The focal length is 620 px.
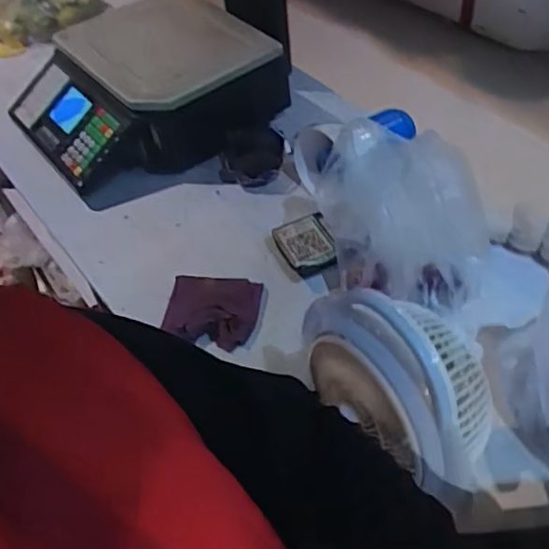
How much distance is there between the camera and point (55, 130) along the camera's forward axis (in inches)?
45.25

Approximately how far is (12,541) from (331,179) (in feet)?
2.438

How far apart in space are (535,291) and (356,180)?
12.37 inches

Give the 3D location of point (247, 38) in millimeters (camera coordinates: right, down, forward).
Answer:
(-49, -426, 1123)

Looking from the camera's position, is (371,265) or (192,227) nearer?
(371,265)

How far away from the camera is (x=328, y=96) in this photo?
4.206 feet

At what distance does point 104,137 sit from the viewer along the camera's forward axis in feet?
3.516

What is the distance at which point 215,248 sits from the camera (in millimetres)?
1027

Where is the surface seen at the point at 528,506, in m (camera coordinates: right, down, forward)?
(0.289, 0.263, 0.711)

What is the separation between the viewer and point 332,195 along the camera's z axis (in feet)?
3.032

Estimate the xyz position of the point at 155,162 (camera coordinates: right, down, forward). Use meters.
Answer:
(-0.214, -0.201, 1.121)

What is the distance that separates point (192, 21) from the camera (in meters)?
1.158

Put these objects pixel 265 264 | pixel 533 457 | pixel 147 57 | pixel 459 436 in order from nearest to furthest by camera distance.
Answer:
pixel 459 436, pixel 533 457, pixel 265 264, pixel 147 57

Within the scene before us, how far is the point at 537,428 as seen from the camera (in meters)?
0.757

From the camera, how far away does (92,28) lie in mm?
1182

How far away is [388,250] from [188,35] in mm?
555

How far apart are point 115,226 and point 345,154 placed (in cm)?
43.9

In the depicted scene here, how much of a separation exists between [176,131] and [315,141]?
0.244 metres

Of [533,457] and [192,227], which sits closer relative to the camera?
[533,457]

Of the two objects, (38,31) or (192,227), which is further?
(38,31)

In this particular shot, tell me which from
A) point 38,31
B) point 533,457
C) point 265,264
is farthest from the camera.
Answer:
point 38,31

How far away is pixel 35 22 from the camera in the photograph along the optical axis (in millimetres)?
1473

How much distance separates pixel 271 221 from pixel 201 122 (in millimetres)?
227
